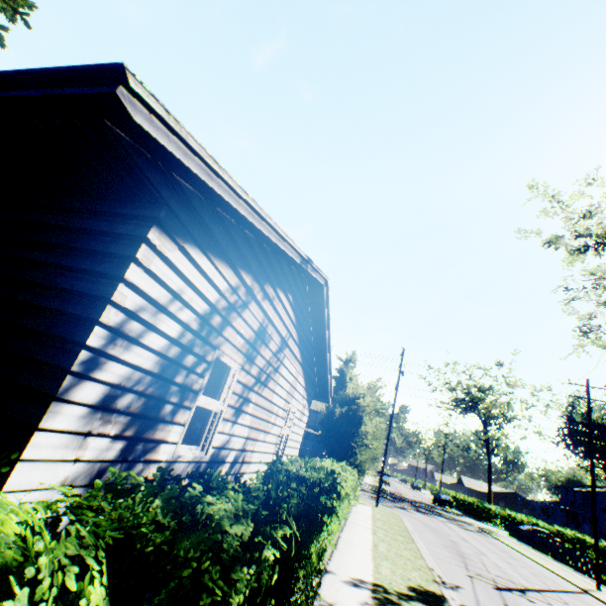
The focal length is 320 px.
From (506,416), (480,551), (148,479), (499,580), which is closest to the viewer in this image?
(148,479)

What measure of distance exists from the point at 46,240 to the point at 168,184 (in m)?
1.54

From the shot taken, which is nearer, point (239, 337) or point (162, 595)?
point (162, 595)

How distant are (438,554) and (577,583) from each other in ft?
34.2

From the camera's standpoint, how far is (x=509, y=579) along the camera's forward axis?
44.0ft

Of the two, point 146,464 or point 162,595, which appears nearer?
point 162,595

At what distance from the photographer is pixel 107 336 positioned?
9.64ft

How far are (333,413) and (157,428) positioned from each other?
14.4m

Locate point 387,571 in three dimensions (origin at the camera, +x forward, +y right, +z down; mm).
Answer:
(8947, 2394, 7657)

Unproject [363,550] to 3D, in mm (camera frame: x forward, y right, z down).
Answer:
(10393, 1995, 8176)

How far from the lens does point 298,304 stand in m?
8.40

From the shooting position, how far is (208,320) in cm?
449

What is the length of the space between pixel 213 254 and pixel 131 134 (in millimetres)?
1813

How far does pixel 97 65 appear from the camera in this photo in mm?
2083

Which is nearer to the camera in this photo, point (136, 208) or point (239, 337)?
point (136, 208)

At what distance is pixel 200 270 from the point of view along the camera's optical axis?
162 inches

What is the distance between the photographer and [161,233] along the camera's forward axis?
133 inches

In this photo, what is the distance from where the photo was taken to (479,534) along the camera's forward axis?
27023 mm

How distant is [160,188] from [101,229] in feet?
2.66

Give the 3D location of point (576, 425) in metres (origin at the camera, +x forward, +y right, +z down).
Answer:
(76.46, 65.30, 29.26)

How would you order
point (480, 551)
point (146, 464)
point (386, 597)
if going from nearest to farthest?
point (146, 464) < point (386, 597) < point (480, 551)

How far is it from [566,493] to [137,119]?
269 ft

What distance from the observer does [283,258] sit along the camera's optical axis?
6.75 meters
